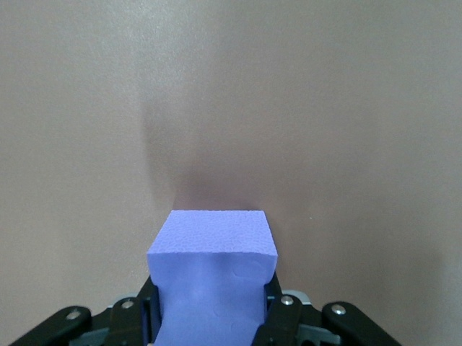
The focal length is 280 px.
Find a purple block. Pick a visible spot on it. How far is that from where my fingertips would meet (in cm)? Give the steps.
Where the fingertips would meet: pixel (214, 275), depth ≈ 16.4 cm
Purple block: pixel (212, 259), depth ≈ 12.6 cm
Forward = object depth − fingertip depth = 12.6 − 16.4 = -3.8 cm
Right of the fingertips ≈ 0.2 cm
Down from the fingertips ≈ -2.1 cm
Straight-line distance = √(forward² + right² + down²) = √((-3.8)² + 0.2² + (-2.1)²) = 4.3 cm
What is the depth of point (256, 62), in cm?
16.8
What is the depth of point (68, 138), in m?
0.174
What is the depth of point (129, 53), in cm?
16.5
